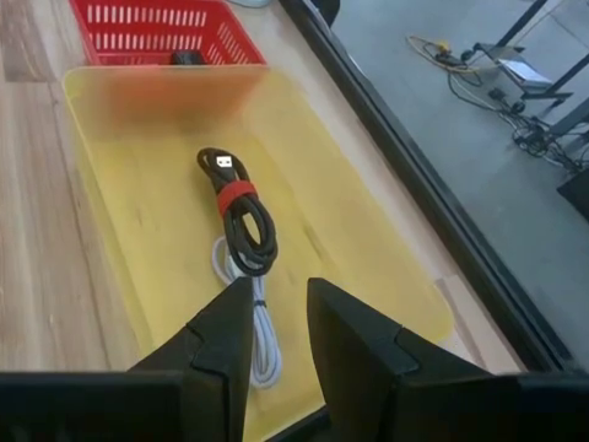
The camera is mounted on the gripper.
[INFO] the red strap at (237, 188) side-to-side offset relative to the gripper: 0.016 meters to the left
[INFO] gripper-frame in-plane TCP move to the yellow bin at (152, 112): 0.087 meters to the left, 0.026 meters up
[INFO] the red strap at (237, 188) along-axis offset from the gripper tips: 0.186 meters
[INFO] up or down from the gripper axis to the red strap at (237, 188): down
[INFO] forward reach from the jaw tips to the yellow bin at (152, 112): 0.248 meters
